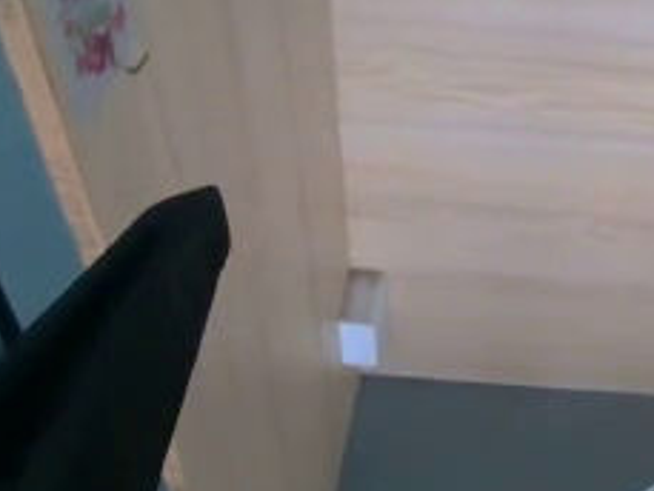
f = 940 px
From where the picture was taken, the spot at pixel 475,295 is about 1.160 m away.
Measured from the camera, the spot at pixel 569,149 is 0.980 m away.
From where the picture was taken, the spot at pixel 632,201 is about 1.014 m away.
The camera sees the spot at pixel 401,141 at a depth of 1.009 m.
